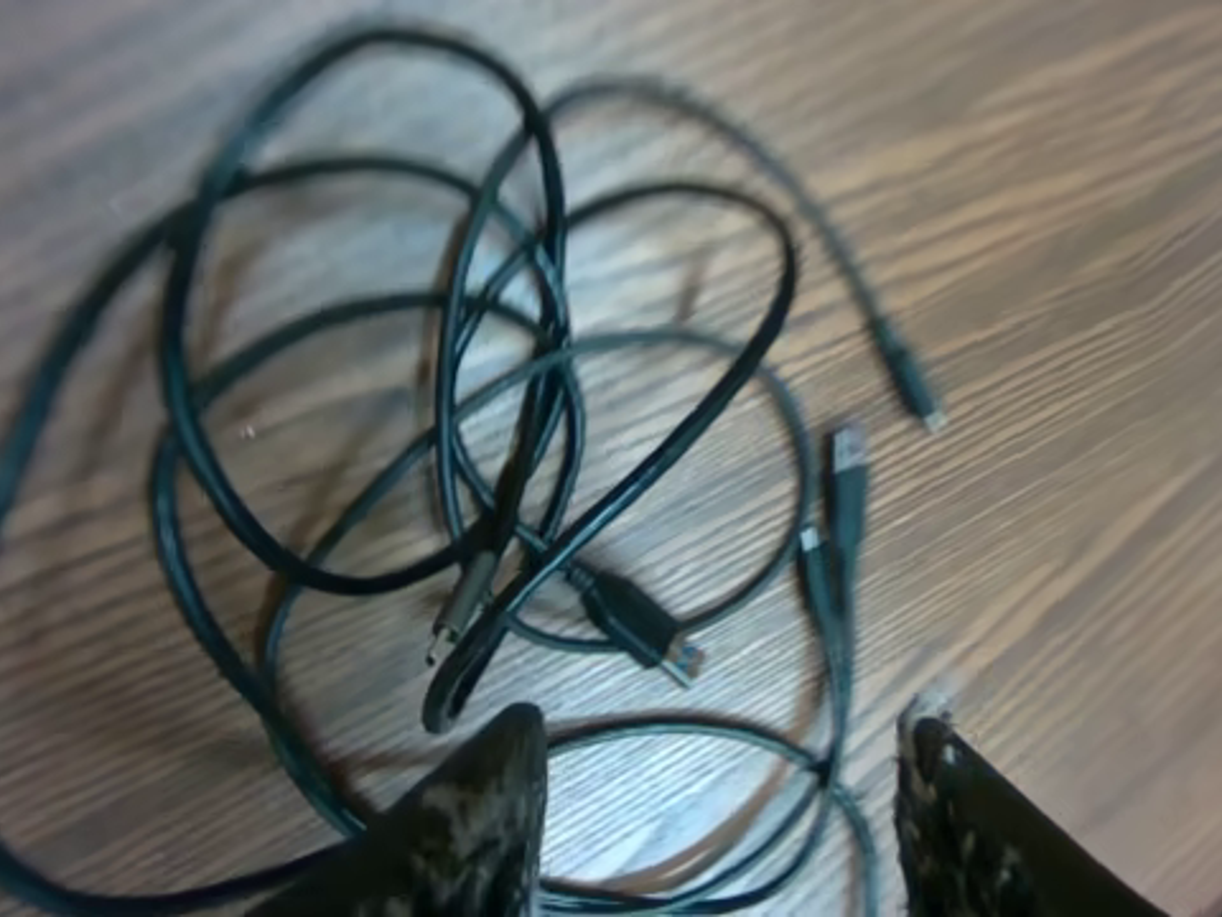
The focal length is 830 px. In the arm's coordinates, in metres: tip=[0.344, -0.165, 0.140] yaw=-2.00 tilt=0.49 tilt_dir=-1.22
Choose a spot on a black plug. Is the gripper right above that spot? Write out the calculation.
Black plug: at (627, 615)
Spot straight below the gripper: (542, 520)
Error right in the picture ~ 0.023 m
Error up in the picture ~ -0.028 m
Picture right, in the arm's axes = (cos(yaw), sin(yaw)) = (cos(-2.00), sin(-2.00)) = (-0.416, -0.909)
Picture up, in the arm's axes = (-sin(yaw), cos(yaw)) = (0.909, -0.416)
Move = error right * picture right + error up * picture up = 0.023 * (-0.416, -0.909) + (-0.028) * (0.909, -0.416) = (-0.035, -0.009) m
Goal = tip + move = (0.344, -0.165) + (-0.035, -0.009) = (0.309, -0.174) m
Distance to move = sqrt((-0.035)**2 + (-0.009)**2) = 0.036 m
Lined up (within 0.02 m)? 0.036 >= 0.02, so no
